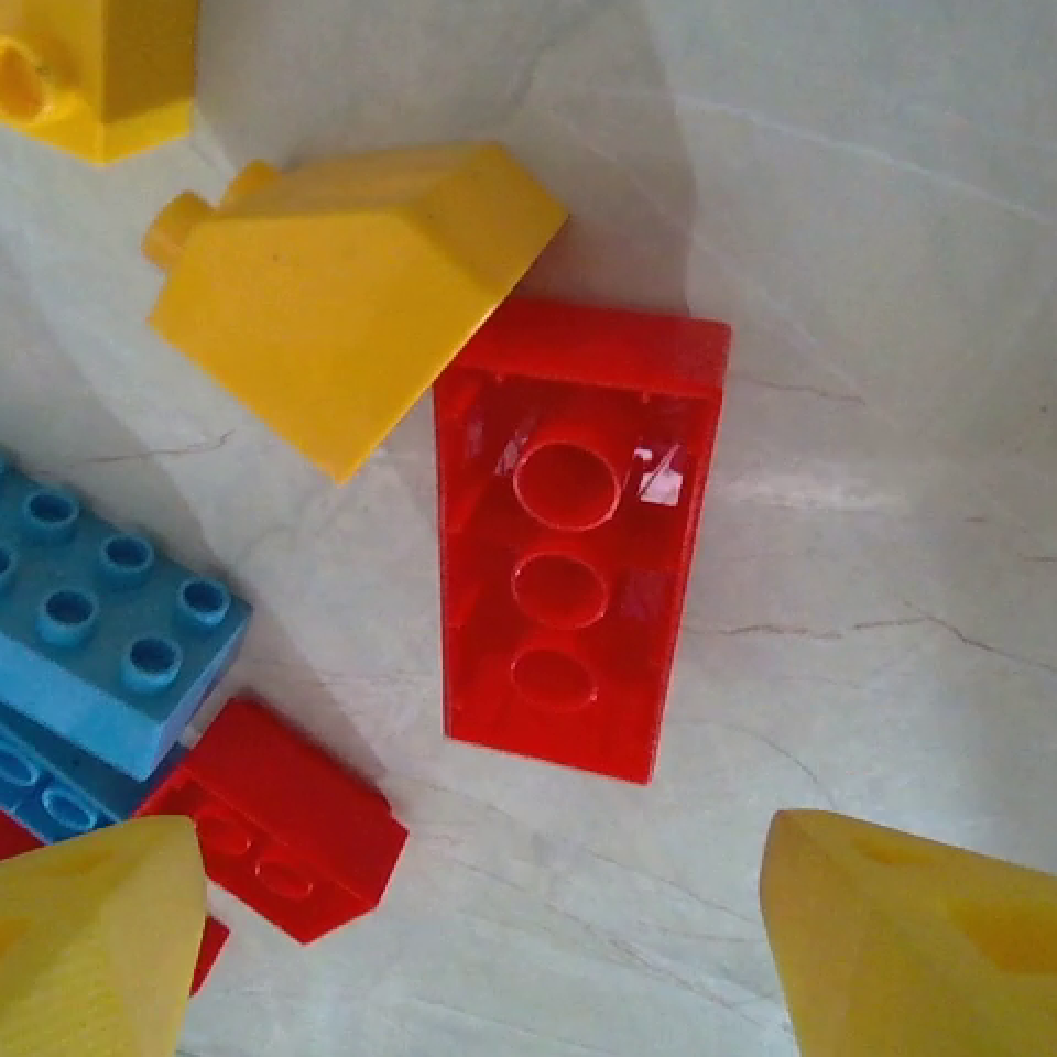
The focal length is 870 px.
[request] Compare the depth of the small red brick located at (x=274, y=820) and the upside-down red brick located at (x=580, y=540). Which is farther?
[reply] the small red brick
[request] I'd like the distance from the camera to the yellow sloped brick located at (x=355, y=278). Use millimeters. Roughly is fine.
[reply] 85 mm
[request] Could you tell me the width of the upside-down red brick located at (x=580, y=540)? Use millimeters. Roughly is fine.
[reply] 32 mm
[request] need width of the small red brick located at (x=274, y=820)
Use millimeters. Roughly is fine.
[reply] 48 mm
